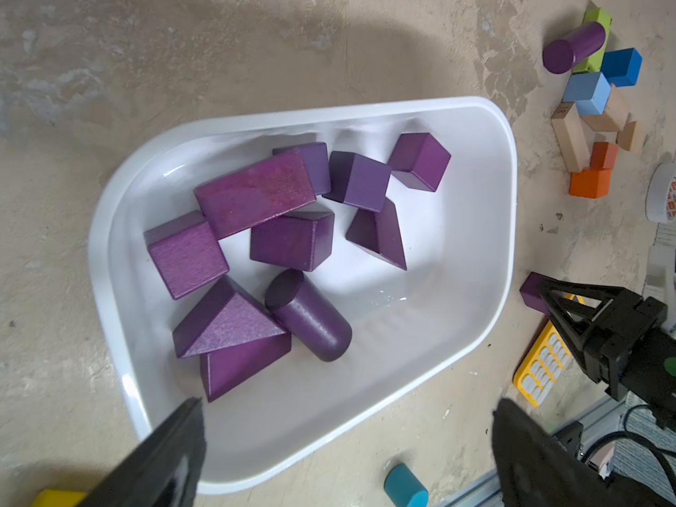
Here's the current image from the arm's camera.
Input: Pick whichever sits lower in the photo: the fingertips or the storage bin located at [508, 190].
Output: the fingertips
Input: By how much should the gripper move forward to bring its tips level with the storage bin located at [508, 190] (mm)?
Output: 161 millimetres
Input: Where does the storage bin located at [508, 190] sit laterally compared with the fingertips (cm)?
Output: 11.2 centimetres right
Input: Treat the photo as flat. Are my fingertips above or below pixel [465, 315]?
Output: below
